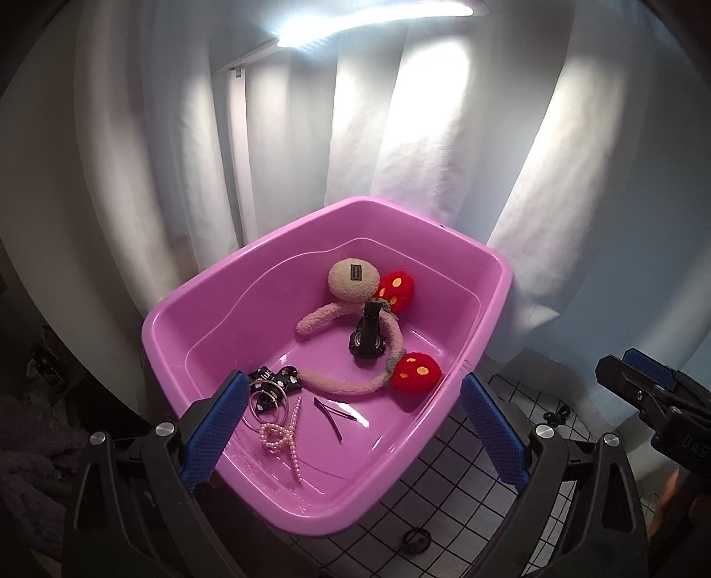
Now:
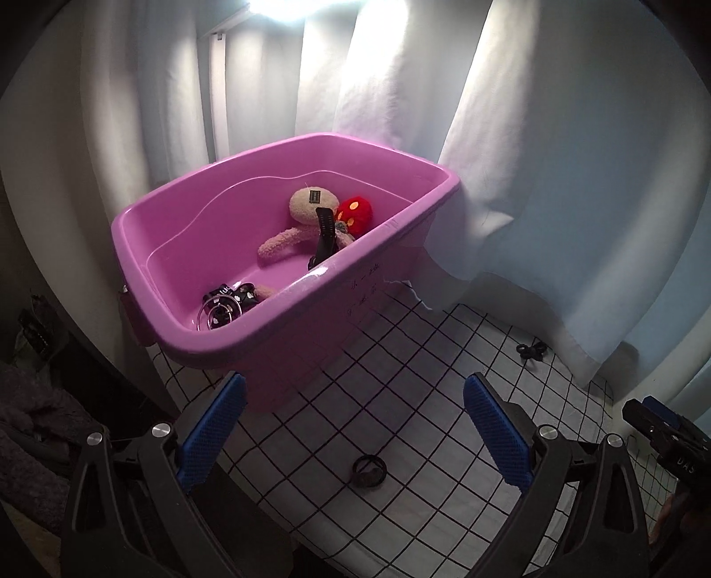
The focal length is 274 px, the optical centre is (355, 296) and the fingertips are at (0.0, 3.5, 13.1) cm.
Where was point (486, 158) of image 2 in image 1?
[543, 255]
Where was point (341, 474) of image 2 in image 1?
[392, 545]
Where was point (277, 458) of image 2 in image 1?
[337, 537]
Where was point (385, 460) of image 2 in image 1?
[430, 531]
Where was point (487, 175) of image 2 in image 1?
[541, 272]
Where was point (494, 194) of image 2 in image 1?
[545, 291]
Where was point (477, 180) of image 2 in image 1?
[529, 274]
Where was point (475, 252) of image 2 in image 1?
[519, 340]
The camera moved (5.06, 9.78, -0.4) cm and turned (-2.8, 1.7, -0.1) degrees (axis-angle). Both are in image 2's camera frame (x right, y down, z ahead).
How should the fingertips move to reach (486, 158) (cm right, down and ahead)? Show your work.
Match in image 1: (543, 255)
Lens distortion: too large to triangulate
Estimated depth ≈ 25.1 cm
Right of the camera ≈ 14.6 cm
Down from the camera ≈ -15.4 cm
Offset = (right, down, depth) - fingertips = (14.6, -15.4, 25.1) - (0.0, 3.5, 13.1) = (14.6, -18.9, 12.0) cm
Would the fingertips close on that exact spot? no
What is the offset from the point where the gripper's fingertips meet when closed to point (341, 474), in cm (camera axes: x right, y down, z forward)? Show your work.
Match in image 1: (392, 545)
Lens distortion: too large to triangulate
Estimated depth ≈ 23.6 cm
Right of the camera ≈ -1.4 cm
Down from the camera ≈ 18.1 cm
Offset = (right, down, depth) - fingertips = (-1.4, 18.1, 23.6) - (0.0, 3.5, 13.1) = (-1.4, 14.6, 10.5) cm
Would the fingertips close on that exact spot? no
